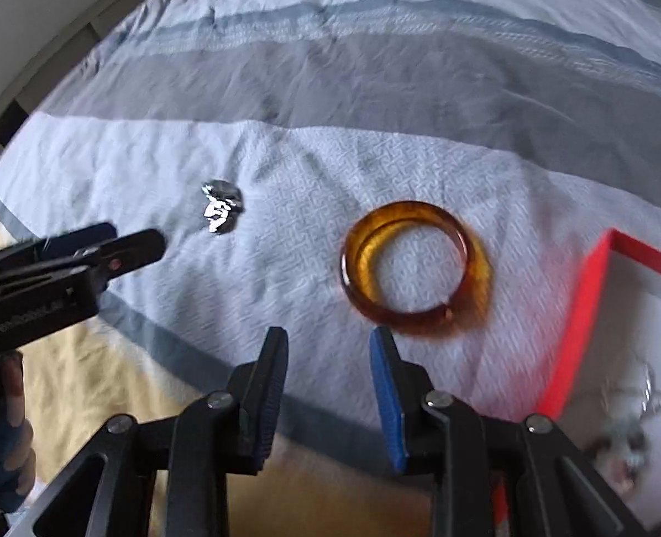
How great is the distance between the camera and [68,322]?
10.1cm

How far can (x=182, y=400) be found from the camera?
184 millimetres

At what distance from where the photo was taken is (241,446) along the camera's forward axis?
68 mm

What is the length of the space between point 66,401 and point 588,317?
0.346 metres

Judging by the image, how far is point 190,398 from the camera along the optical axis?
18.3 centimetres

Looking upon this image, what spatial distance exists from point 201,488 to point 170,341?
170 millimetres

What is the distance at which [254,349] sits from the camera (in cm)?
18.6

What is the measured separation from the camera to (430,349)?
16.3cm

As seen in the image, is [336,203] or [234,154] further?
[234,154]

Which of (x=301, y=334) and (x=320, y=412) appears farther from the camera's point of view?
(x=301, y=334)

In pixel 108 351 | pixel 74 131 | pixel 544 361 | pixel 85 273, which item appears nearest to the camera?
pixel 85 273

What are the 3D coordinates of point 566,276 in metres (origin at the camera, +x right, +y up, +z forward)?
(0.134, -0.007, 0.159)

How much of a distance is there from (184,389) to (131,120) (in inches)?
13.19

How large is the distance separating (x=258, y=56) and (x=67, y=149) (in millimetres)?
302

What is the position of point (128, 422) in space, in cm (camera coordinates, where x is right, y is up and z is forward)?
(-4.9, -3.8, 6.6)

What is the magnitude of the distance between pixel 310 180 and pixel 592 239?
191mm

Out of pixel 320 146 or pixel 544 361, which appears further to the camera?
pixel 320 146

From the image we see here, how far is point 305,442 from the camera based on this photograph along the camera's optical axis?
6.12 inches

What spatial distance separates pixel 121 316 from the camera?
221 mm

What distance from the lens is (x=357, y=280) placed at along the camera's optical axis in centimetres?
18.5

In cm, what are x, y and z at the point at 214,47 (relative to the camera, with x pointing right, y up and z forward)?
(-16.2, 30.4, 37.9)

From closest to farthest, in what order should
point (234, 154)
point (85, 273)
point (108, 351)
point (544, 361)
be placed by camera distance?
point (85, 273)
point (544, 361)
point (108, 351)
point (234, 154)

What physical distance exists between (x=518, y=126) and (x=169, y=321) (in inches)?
11.06
